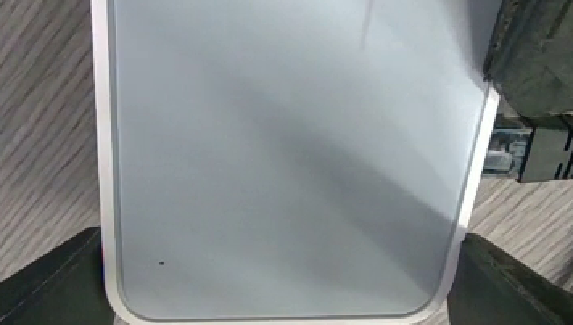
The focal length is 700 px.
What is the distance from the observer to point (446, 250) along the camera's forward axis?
13.7 cm

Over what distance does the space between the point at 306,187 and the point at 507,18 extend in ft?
0.15

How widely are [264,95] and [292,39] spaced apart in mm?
11

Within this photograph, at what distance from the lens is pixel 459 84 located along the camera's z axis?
4.69 inches

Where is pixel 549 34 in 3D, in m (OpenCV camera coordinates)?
(0.039, -0.019, 0.101)

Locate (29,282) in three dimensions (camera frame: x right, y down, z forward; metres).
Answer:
(-0.040, 0.019, 0.109)

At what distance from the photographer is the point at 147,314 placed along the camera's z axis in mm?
136

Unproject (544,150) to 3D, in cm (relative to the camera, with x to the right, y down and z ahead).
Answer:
(5.1, -0.2, 13.7)

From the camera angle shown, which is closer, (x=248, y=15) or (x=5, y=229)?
(x=248, y=15)

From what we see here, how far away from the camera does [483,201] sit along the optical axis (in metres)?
0.17

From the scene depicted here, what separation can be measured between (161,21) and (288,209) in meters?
0.04

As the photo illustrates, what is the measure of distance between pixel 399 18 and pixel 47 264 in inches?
2.83

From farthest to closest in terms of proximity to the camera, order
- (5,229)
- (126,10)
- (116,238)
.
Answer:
(5,229) → (116,238) → (126,10)

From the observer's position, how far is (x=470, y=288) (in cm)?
12.4

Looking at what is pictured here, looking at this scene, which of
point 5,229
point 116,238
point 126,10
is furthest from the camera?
point 5,229

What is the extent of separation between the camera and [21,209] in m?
0.16

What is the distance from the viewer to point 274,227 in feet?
0.42

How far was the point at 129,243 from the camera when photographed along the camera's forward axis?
0.13m

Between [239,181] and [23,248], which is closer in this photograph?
[239,181]

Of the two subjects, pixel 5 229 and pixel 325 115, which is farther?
pixel 5 229

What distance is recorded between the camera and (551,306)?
97mm

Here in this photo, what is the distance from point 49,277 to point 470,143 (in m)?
0.08

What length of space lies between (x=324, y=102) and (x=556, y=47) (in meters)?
0.04
